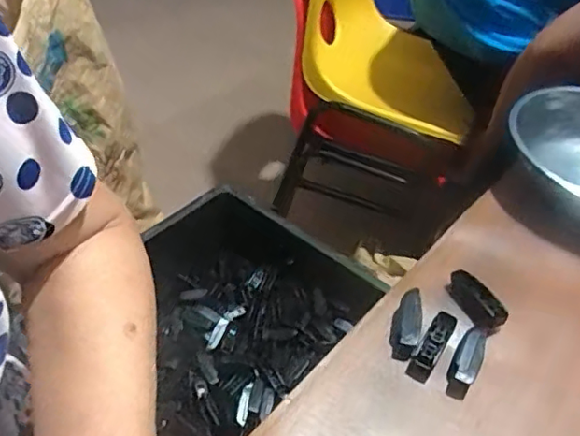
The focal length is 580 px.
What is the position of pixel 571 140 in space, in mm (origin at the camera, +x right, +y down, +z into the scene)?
(320, -88, 647)

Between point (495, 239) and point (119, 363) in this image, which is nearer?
point (119, 363)

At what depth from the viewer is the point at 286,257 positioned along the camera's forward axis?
0.964 metres

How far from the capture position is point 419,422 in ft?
1.311

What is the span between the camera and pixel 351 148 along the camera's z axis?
1.096 m

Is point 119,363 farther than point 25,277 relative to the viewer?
No

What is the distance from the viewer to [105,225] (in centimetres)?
35.8

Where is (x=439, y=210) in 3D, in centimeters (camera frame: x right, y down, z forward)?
(28.5, -1.5, 109.1)

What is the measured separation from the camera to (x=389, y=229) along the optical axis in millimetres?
1136

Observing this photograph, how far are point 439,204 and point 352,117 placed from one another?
0.234 metres

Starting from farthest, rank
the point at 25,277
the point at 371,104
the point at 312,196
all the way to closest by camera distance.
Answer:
1. the point at 312,196
2. the point at 371,104
3. the point at 25,277

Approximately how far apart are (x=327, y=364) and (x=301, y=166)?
763 millimetres

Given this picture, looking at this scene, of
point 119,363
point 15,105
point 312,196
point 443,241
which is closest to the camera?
point 15,105

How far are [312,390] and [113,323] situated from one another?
0.519ft

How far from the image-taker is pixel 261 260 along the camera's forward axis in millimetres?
985

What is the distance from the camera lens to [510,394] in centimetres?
41.6

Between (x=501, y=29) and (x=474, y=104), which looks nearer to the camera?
(x=501, y=29)

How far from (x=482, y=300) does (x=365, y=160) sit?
2.161 feet

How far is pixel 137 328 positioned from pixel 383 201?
846 mm

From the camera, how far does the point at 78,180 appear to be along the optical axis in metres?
0.312

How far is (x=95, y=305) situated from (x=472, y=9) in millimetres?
763

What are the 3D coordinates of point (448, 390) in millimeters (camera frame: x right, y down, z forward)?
(116, 126, 418)

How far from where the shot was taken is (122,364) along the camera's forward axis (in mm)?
301
